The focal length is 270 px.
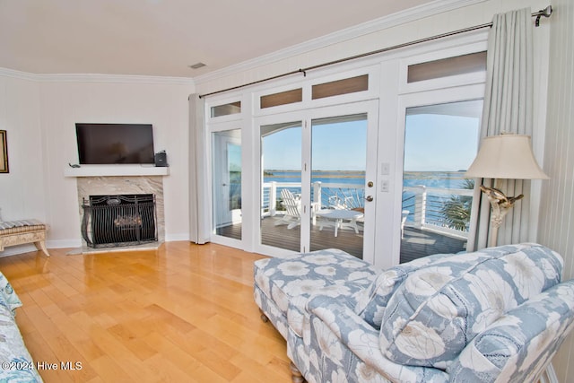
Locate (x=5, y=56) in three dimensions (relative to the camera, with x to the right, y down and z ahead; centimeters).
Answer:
(-360, -173, 344)

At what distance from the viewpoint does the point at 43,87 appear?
4109mm

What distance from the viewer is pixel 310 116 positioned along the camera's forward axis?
3244 millimetres

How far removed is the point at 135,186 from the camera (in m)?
4.42

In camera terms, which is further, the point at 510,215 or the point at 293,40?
the point at 293,40

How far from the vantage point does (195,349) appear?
6.07ft

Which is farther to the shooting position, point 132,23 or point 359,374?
point 132,23

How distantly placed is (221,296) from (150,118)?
10.7 feet

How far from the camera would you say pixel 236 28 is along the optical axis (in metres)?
2.87

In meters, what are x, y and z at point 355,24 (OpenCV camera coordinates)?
(0.71, -1.73, 2.79)

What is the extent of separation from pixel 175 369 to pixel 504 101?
297cm

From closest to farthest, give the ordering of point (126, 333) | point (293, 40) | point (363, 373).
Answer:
point (363, 373) < point (126, 333) < point (293, 40)

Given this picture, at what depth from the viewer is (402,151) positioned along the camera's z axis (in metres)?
2.67

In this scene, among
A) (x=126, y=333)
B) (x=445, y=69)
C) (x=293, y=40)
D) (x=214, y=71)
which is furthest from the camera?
(x=214, y=71)

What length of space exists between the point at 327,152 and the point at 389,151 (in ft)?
2.38

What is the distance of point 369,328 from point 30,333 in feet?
8.14

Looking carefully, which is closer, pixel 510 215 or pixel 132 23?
pixel 510 215

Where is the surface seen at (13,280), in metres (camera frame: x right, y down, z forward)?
(-3.03, 0.99, 2.99)

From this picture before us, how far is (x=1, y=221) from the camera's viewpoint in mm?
3820

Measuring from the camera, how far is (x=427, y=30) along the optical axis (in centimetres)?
249

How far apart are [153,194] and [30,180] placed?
1.72 metres

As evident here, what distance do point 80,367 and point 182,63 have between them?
142 inches

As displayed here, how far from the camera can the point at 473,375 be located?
0.74m
